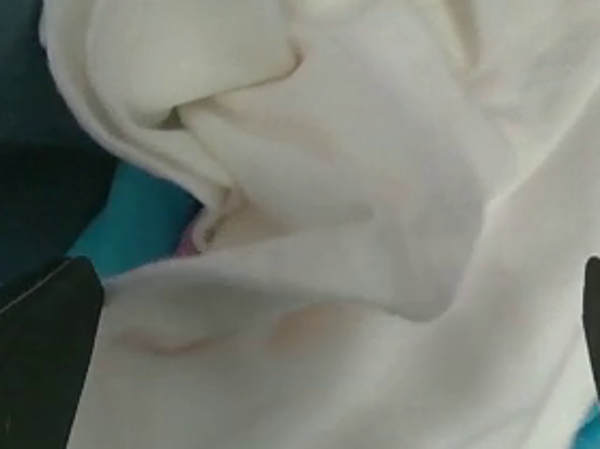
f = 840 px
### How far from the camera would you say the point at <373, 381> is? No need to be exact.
18 cm

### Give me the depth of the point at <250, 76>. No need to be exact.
18 cm

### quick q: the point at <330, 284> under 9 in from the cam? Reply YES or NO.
YES

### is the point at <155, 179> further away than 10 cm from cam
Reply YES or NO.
YES

